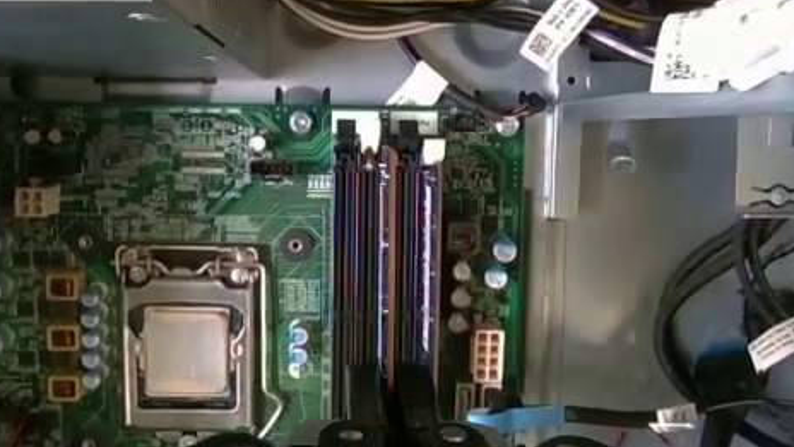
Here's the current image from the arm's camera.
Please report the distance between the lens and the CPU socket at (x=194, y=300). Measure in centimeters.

It's roughly 23.7 centimeters from the lens.

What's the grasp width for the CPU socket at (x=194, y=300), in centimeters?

Around 4.9 centimeters, I'd say.

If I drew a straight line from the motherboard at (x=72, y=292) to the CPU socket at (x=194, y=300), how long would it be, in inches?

Somewhere around 1.7 inches.

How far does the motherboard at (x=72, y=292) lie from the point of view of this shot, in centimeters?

Somewhere near 23.4 centimeters.

